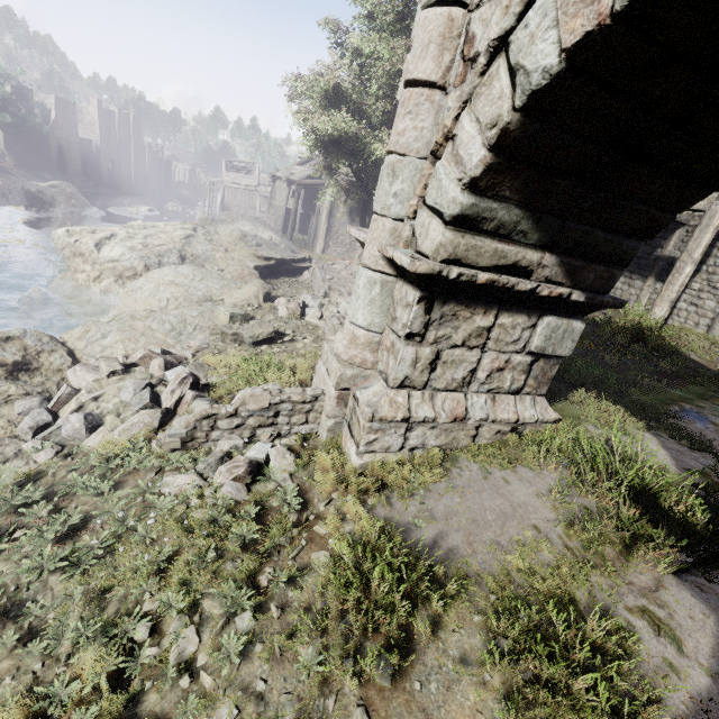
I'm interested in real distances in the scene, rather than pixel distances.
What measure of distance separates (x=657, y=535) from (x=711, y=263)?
1174cm

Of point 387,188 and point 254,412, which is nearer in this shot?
point 387,188

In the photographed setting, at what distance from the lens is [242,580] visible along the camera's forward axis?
3170mm

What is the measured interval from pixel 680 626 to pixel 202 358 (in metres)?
7.53

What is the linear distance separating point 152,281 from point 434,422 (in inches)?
480

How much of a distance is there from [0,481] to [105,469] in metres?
1.79

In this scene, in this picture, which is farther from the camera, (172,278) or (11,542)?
(172,278)

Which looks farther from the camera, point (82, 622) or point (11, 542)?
point (11, 542)

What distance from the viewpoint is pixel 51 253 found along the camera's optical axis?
74.1ft

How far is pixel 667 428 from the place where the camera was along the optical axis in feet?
17.2

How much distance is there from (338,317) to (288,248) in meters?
17.3

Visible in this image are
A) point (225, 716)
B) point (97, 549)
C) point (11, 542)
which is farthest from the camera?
point (11, 542)

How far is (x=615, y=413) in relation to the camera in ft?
17.5

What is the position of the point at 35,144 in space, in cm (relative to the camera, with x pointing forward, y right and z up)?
(4938, -4451, 2955)

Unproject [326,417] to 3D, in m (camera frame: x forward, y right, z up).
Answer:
(4.85, -0.45, -0.78)

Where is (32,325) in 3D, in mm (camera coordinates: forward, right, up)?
(13211, -12034, 1259)

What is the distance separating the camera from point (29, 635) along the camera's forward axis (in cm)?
293

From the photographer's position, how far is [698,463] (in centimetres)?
460

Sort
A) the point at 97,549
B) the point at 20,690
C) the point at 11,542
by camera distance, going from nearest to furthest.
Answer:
the point at 20,690
the point at 97,549
the point at 11,542

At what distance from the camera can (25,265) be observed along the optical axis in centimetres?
1712

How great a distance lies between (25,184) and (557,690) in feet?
144

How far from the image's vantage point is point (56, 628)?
115 inches

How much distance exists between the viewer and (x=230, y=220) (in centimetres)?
2797
